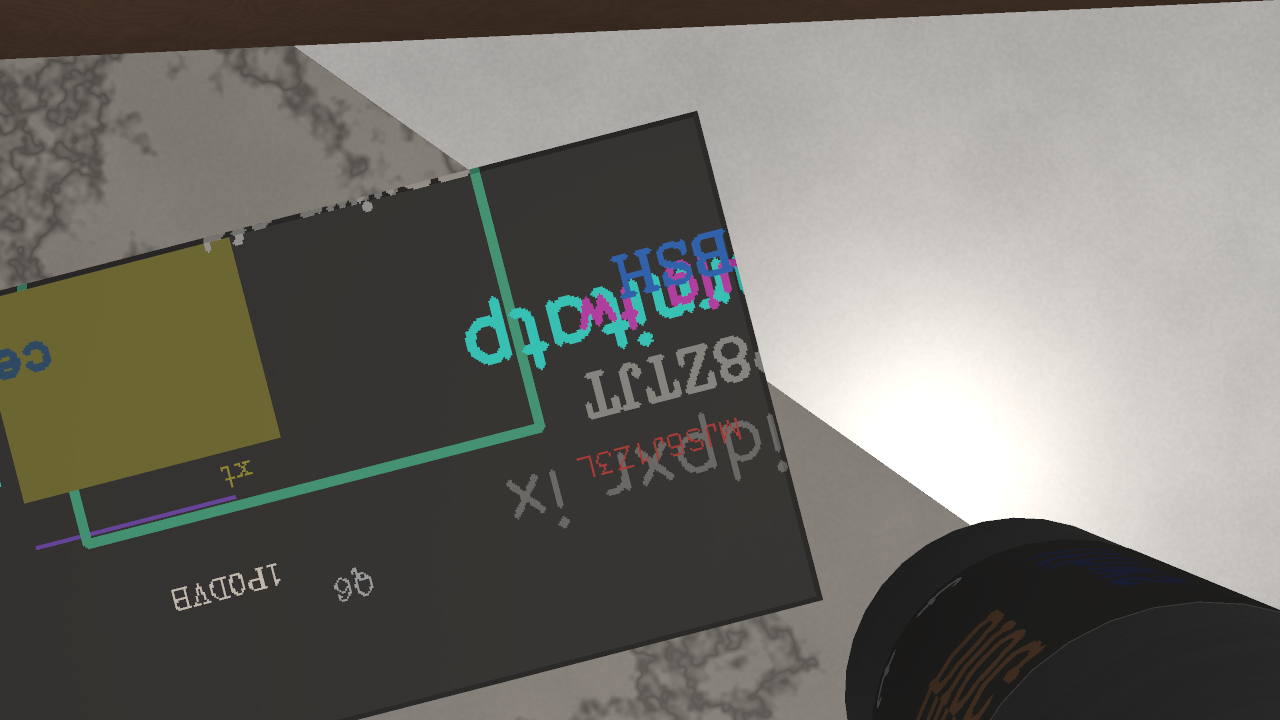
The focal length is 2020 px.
Estimate the real-world distance between the spot at (713, 519) and the spot at (179, 561). (in centimetres) Digits only.
7.2

What's farther from the viewpoint: the spot at (1091, 301) or the spot at (433, 442)?
spot at (1091, 301)

Is the camera closer to the spot at (713, 519) than to the spot at (493, 54)? Reply YES or NO.
YES

Camera distance of the spot at (538, 333)? (in centimetres) Digits only.
27.2

the depth at the spot at (179, 561)? (in centimetres) Digits only.
27.2

What is the true 3D distance from the spot at (1091, 301) to the spot at (538, 333)? (in centimetres) Digits only.
11.7

what is distance of the spot at (405, 456) to the camera
(in centimetres) Digits only.
27.2

